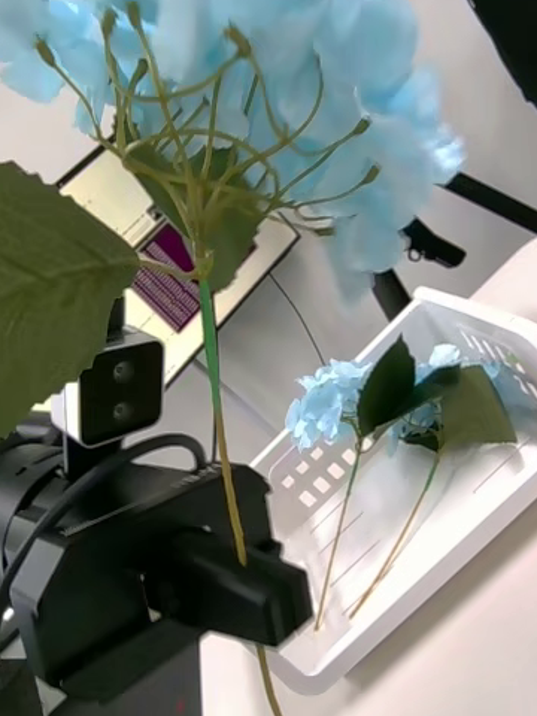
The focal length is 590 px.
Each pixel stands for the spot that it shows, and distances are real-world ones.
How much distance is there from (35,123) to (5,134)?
0.322 feet

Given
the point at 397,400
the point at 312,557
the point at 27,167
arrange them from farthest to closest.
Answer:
the point at 27,167
the point at 312,557
the point at 397,400

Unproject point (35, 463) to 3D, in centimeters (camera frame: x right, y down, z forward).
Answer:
(-11.3, 5.1, 28.5)

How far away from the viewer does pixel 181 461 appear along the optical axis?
7.187 ft

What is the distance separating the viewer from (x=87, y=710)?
8.048 ft

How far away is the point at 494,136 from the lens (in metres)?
2.08

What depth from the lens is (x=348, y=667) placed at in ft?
1.59

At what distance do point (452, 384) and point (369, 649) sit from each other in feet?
0.82

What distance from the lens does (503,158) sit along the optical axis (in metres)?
2.11

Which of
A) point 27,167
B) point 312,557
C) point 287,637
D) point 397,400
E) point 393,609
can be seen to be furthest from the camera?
point 27,167

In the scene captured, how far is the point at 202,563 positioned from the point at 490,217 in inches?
86.78

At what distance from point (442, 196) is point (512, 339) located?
1.76 meters

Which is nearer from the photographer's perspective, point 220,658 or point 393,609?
point 393,609

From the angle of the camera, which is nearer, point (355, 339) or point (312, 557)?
point (312, 557)

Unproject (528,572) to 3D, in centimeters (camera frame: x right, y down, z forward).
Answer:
(20.7, 17.0, 45.2)

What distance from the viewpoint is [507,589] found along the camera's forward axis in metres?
0.45

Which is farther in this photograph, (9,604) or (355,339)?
(355,339)

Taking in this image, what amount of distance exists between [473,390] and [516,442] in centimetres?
6.3

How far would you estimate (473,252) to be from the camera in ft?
7.22

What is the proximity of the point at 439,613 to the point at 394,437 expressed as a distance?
22.4 centimetres

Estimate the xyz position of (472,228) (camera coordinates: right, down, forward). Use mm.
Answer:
(754, -477, 2174)

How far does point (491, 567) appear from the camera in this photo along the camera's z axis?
0.48 metres

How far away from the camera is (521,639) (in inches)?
16.36
